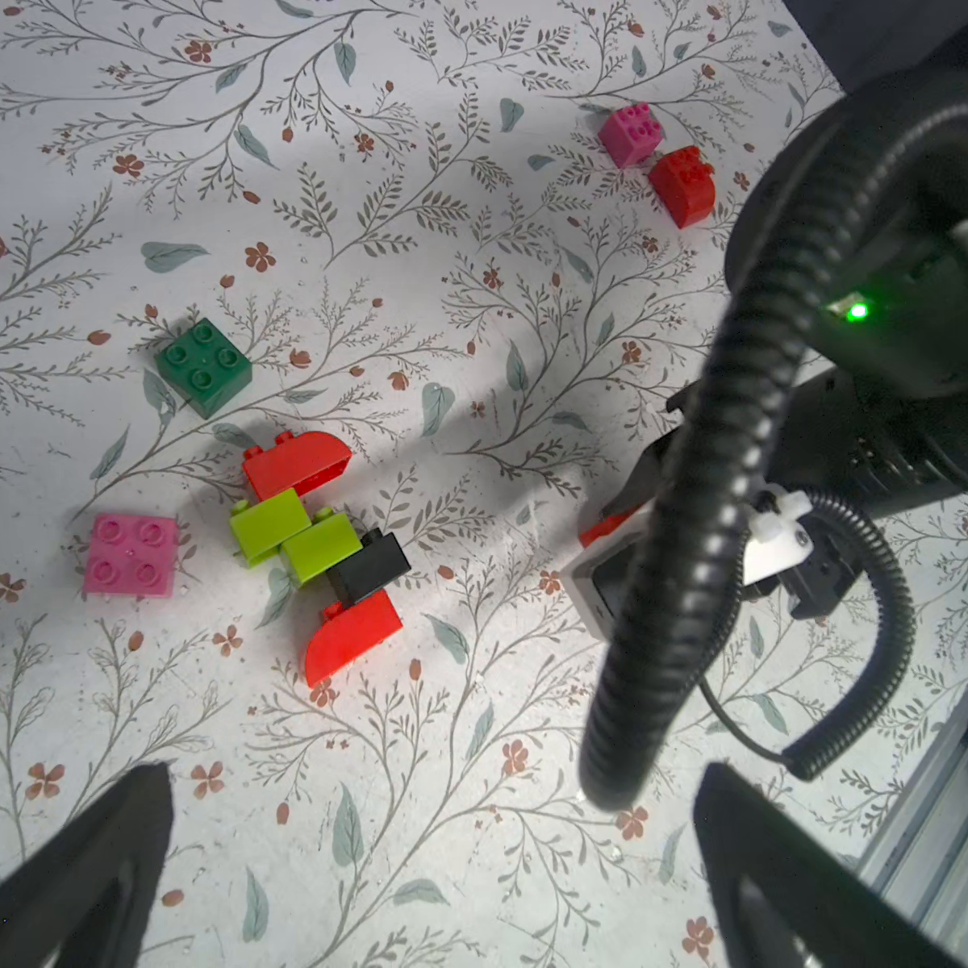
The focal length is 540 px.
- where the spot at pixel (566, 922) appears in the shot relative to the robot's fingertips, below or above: Below
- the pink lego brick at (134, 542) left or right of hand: Left
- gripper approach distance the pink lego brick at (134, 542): 0.135 m
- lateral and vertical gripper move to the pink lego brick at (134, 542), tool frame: 0.125 m left, then 0.039 m down
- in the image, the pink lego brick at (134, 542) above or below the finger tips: Above
